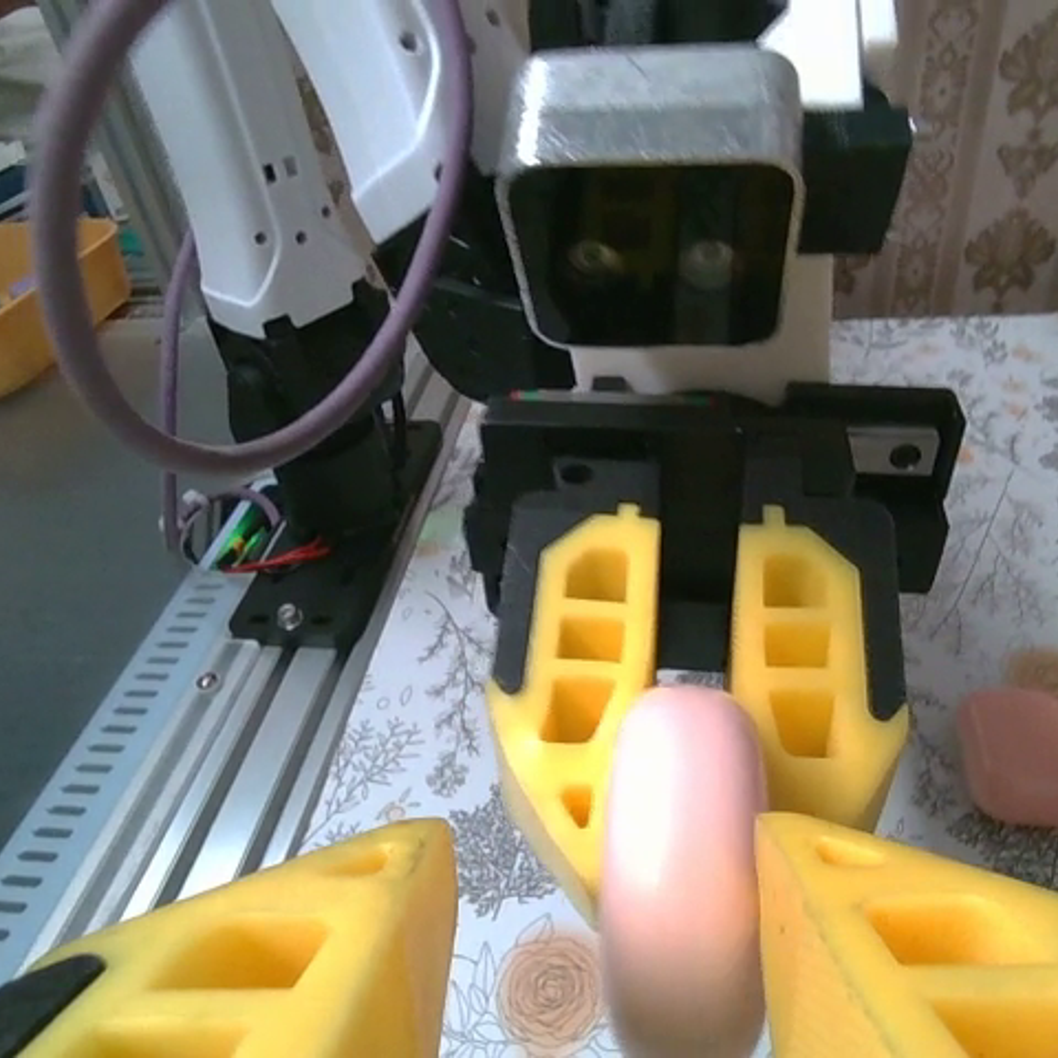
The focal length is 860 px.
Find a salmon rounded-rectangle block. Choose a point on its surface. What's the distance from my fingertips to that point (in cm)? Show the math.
Where the fingertips would meet: pixel (599, 856), depth ≈ 9.3 cm
Salmon rounded-rectangle block: pixel (1026, 761), depth ≈ 33.2 cm
Ahead = object depth - fingertip depth = 33.2 - 9.3 = 23.9 cm
Right of the fingertips ≈ 16.9 cm
Down from the fingertips ≈ 5.5 cm
Total distance = √(ahead² + right² + down²) = √(23.9² + 16.9² + 5.5²) = 29.8 cm
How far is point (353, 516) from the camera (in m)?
0.483
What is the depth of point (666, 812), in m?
0.099
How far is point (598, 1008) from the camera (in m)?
0.292
